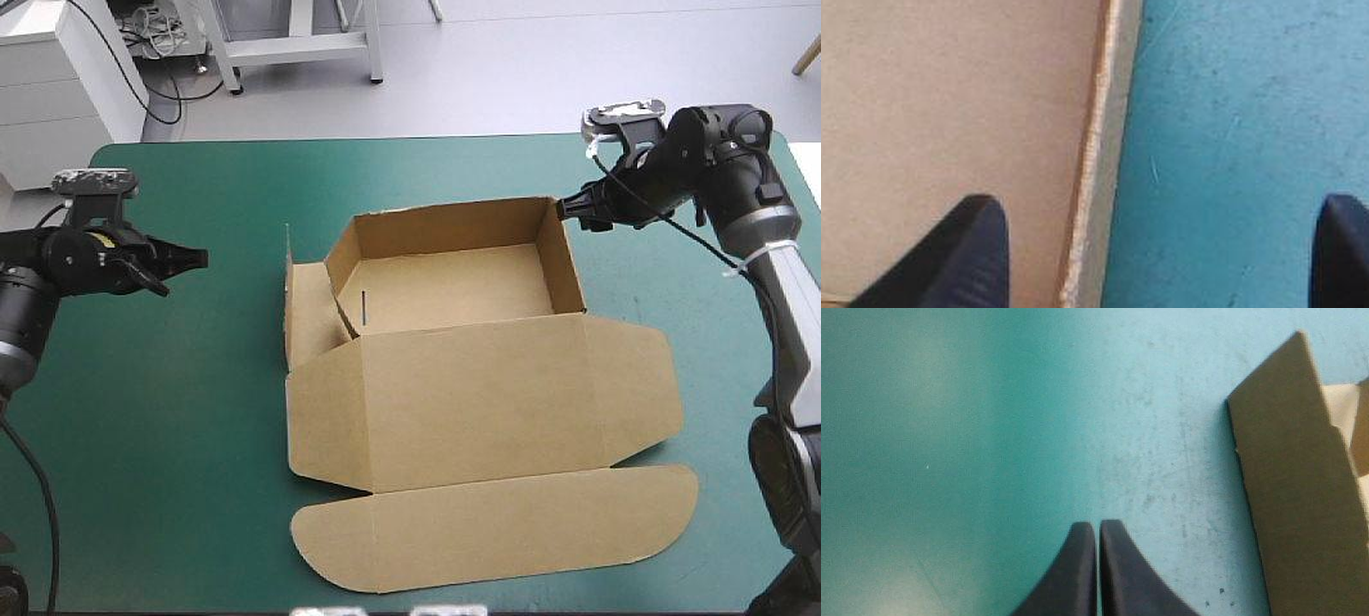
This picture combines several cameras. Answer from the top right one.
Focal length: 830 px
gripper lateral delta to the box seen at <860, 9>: Left: 4.4 in.
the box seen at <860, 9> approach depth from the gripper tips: 7.9 in.
